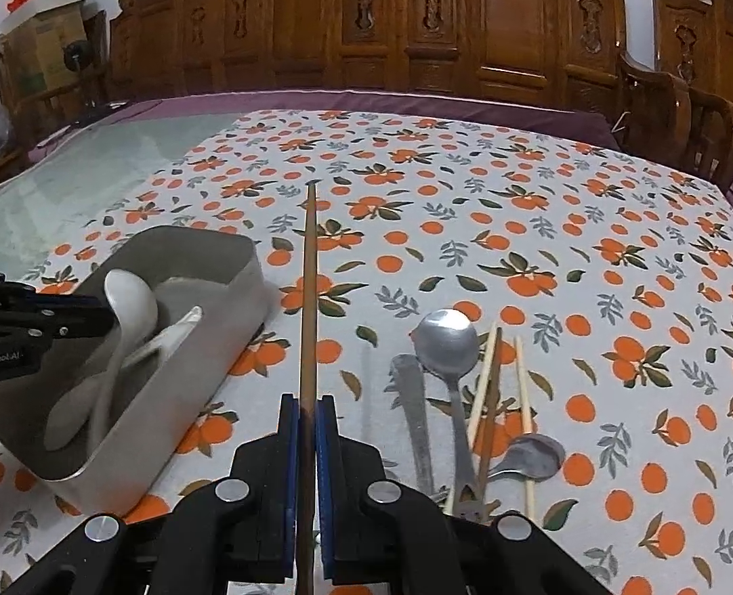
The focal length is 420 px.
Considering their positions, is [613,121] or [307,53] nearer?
[613,121]

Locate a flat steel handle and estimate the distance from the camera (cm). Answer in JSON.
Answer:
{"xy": [411, 392], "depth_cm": 24.6}

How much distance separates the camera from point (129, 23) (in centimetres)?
138.4

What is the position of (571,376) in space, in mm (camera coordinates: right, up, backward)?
(137, -50, -250)

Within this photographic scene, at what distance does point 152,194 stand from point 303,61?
103.5 centimetres

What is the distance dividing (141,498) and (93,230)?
0.368 meters

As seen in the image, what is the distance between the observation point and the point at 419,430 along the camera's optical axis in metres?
0.228

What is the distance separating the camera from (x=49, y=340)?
0.464ft

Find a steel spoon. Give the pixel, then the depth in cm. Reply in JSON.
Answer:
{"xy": [446, 334], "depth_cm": 25.9}

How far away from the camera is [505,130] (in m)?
0.589

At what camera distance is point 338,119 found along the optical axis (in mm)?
644

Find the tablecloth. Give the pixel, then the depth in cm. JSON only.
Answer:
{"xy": [614, 283], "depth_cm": 31.8}

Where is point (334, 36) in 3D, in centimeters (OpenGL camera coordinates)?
(-7.7, 86.7, -118.8)

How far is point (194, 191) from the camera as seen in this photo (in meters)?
0.474

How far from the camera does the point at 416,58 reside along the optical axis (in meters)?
1.138

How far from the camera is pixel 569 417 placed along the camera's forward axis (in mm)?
227

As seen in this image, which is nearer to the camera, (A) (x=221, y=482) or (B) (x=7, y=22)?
(A) (x=221, y=482)

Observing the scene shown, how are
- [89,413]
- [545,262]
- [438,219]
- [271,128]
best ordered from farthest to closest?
1. [271,128]
2. [438,219]
3. [545,262]
4. [89,413]

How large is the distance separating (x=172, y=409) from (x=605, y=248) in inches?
15.27

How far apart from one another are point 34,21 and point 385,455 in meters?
2.187

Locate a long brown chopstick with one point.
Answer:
(309, 283)
